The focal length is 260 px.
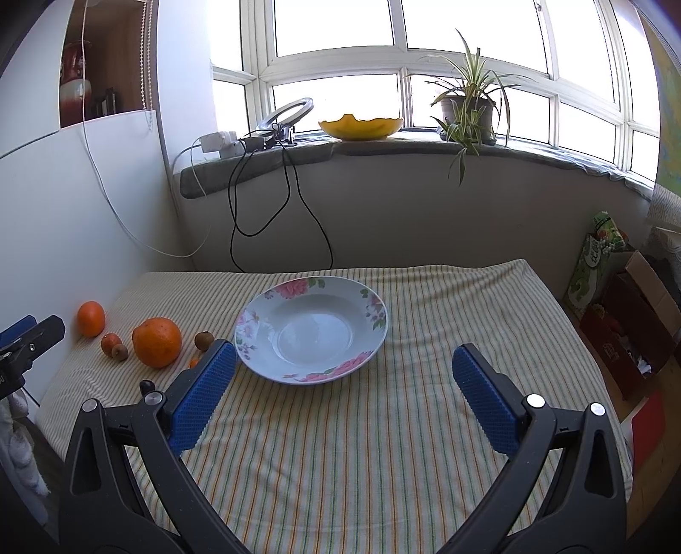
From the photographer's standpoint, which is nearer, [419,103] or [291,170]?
[291,170]

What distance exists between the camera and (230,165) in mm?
543

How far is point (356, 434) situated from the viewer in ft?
0.65

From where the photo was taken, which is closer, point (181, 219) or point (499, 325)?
point (499, 325)

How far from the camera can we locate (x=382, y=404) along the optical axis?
0.727ft

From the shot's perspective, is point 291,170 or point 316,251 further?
point 316,251

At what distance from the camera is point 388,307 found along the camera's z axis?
345 mm

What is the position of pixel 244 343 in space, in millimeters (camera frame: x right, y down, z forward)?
(-110, 83, 273)

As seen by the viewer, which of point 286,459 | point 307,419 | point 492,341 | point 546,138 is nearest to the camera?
point 286,459

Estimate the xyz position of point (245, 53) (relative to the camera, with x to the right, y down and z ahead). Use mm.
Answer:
(-484, -1077, 911)

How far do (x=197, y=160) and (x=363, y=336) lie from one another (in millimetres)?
677

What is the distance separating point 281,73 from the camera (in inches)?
39.42

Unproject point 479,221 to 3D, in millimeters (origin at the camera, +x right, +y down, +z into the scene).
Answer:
(325, -112, 552)

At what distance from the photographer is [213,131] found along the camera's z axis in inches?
29.21

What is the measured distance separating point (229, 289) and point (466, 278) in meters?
0.38

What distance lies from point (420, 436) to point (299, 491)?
11.3 cm

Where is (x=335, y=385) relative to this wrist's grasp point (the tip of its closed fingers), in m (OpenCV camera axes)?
(-0.009, 0.082, 0.120)

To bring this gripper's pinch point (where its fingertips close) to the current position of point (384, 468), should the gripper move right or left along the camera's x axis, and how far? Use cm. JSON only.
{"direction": "right", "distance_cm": 3.3}

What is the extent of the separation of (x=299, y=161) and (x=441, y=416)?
1.720ft

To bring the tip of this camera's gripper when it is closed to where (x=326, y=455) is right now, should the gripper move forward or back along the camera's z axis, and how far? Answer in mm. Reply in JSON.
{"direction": "forward", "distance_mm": 51}

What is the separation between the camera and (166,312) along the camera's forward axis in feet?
1.22

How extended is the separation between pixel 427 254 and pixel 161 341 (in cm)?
57.0

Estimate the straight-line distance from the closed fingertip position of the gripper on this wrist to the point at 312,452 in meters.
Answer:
0.14

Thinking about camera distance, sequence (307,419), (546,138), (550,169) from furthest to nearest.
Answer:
(546,138), (550,169), (307,419)

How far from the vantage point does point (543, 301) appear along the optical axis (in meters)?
0.30

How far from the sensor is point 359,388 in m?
0.24

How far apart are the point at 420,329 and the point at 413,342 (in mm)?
26
